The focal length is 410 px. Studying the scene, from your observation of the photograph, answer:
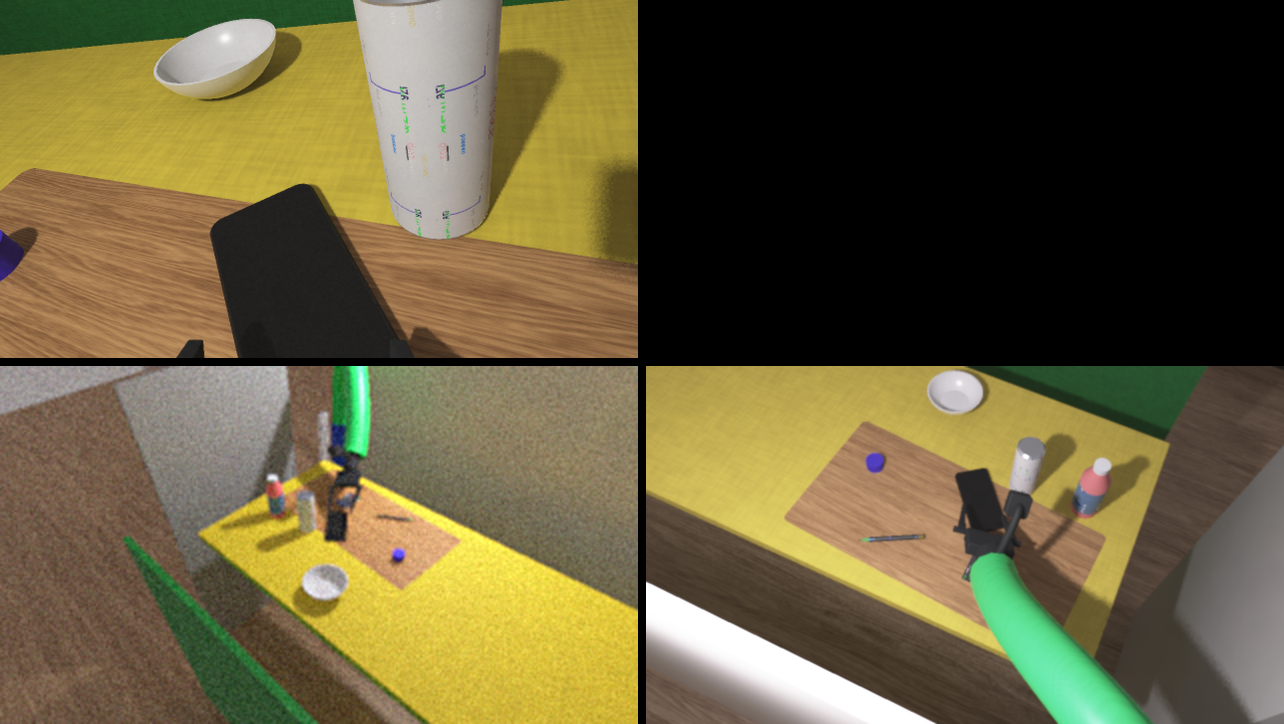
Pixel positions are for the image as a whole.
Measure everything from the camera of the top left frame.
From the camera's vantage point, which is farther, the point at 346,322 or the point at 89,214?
the point at 89,214

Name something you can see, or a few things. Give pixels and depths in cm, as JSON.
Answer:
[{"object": "phone", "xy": [295, 282], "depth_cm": 21.1}, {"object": "can", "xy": [434, 106], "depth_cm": 15.6}, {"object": "bowl", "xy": [217, 59], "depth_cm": 43.1}]

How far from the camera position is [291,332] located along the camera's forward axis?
0.630 feet

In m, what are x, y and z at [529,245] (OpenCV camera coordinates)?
(0.105, 0.034, 0.203)

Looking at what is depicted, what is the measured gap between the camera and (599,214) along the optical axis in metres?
0.21

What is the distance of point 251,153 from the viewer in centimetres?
31.4

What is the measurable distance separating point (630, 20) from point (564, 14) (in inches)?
1.87

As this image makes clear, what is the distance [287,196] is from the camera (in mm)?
257

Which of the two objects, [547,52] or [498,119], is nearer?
[498,119]

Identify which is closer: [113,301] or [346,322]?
[346,322]

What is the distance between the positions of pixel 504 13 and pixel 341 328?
1.077 feet

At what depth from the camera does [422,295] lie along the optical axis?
19.8 centimetres

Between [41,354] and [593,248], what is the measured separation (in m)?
0.29

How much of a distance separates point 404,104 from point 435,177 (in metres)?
0.04

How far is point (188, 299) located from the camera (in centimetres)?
23.0

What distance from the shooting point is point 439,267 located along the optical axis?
0.679 ft

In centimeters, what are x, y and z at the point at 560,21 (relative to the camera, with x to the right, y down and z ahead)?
(20.2, -13.2, 34.1)

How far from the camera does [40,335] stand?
0.779 ft
